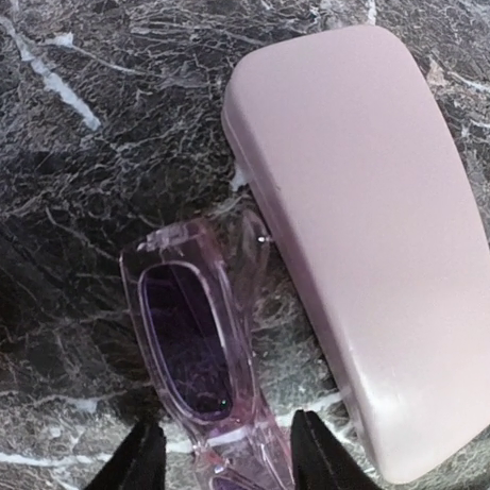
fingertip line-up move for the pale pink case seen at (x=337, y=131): 3.1 centimeters right and 7.4 centimeters up.
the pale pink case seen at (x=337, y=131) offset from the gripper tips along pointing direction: 4.1 centimeters.
